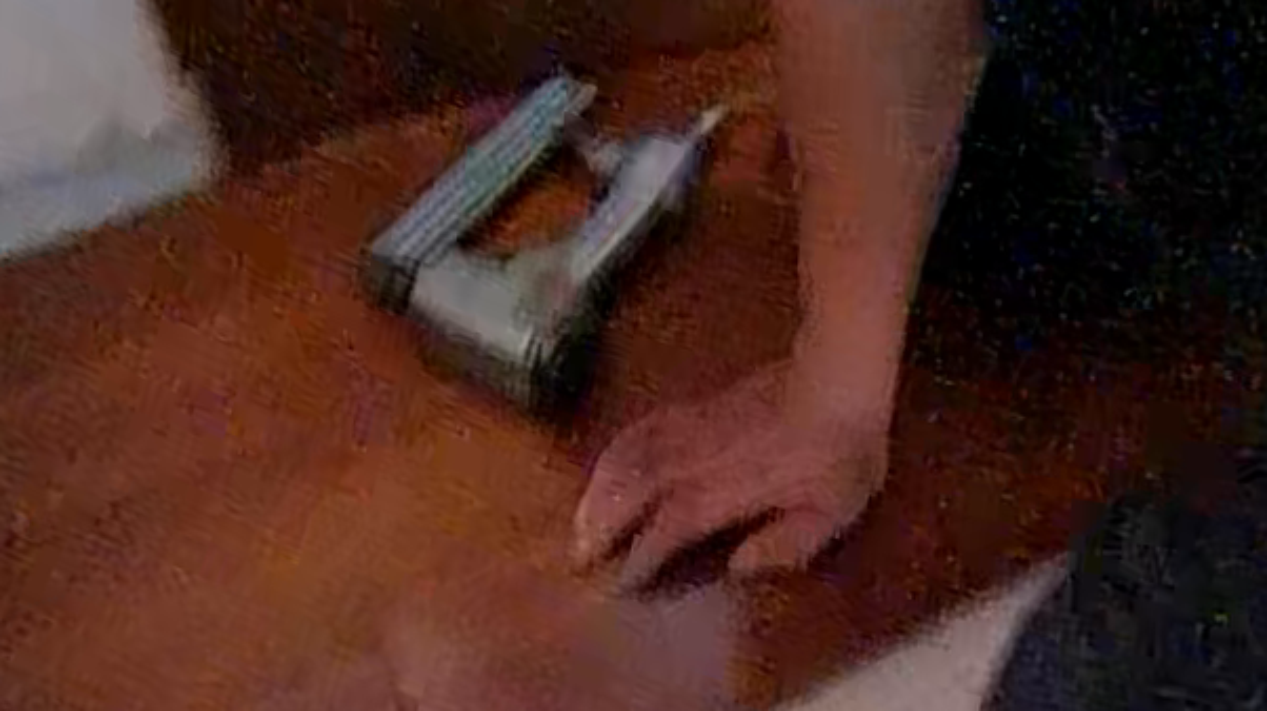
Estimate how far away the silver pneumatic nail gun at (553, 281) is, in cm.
77.0
